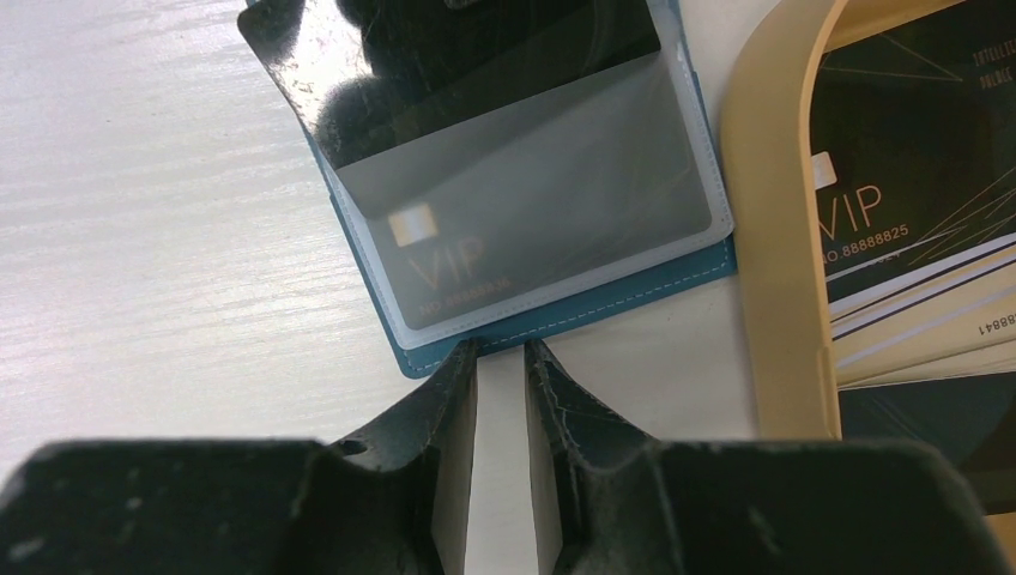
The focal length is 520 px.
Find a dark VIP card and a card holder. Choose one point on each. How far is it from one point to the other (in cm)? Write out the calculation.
Dark VIP card: at (915, 89), depth ≈ 12.9 cm
Card holder: at (509, 132), depth ≈ 12.8 cm
Offset across the image ≈ 10.3 cm
Depth offset = 12.9 - 12.8 = 0.1 cm
Total distance = √(offset across the image² + depth offset²) = √(10.3² + 0.1²) = 10.3 cm
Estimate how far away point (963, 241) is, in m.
0.14
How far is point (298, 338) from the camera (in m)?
0.15
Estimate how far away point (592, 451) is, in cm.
7.2
